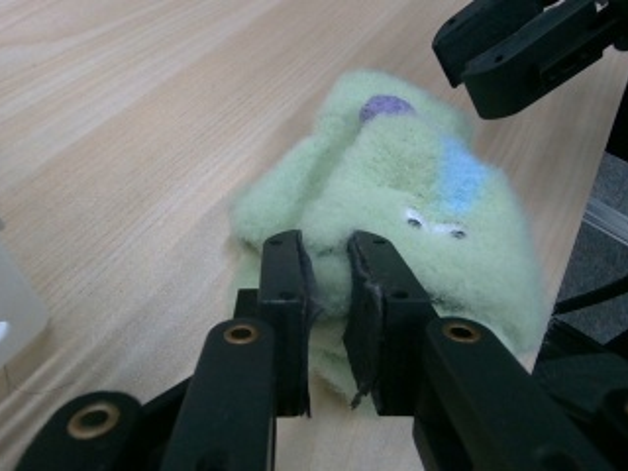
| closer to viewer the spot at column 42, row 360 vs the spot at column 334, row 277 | the spot at column 334, row 277 |
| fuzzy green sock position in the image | column 393, row 210 |
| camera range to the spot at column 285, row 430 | 128 millimeters |
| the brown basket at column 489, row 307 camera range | not in the image |
